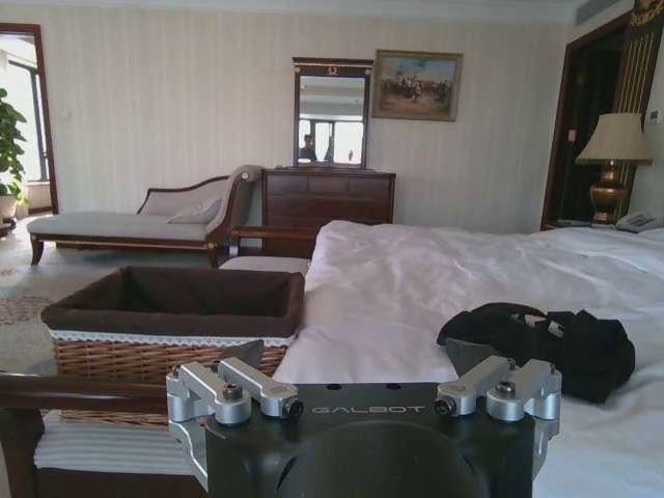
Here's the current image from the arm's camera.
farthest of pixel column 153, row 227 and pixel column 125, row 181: Pixel column 125, row 181
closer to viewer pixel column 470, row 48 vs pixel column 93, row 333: Pixel column 93, row 333
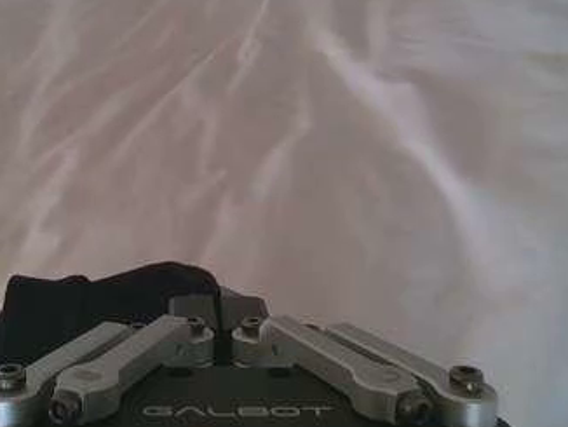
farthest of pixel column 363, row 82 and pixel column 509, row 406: Pixel column 363, row 82
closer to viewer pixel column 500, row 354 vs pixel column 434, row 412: Pixel column 434, row 412
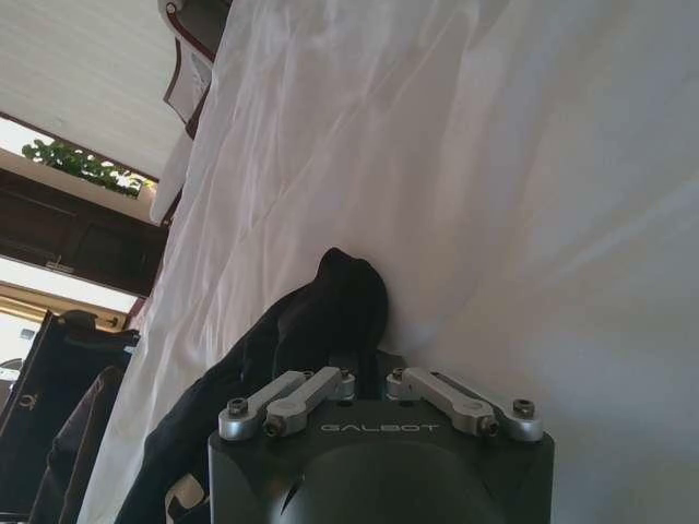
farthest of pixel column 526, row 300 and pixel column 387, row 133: Pixel column 387, row 133
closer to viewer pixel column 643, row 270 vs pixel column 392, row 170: Pixel column 643, row 270
